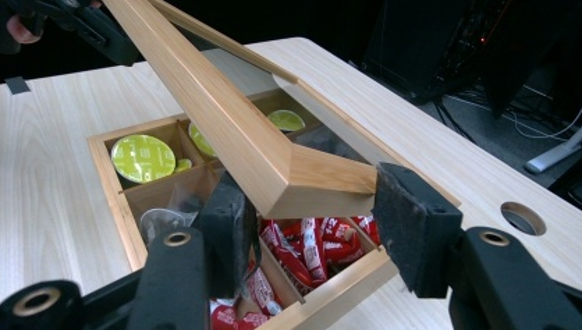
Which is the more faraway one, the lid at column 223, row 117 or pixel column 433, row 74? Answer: pixel column 433, row 74
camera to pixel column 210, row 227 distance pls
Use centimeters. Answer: 6.7 centimeters
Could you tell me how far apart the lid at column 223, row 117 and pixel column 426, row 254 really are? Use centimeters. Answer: 6.5 centimeters
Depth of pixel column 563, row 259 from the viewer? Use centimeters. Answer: 32.5 centimeters
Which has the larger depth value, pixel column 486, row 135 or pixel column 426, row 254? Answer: pixel column 486, row 135
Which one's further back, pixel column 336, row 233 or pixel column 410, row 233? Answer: pixel column 336, row 233
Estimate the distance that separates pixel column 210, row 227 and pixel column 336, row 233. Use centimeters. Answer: 17.8 centimeters
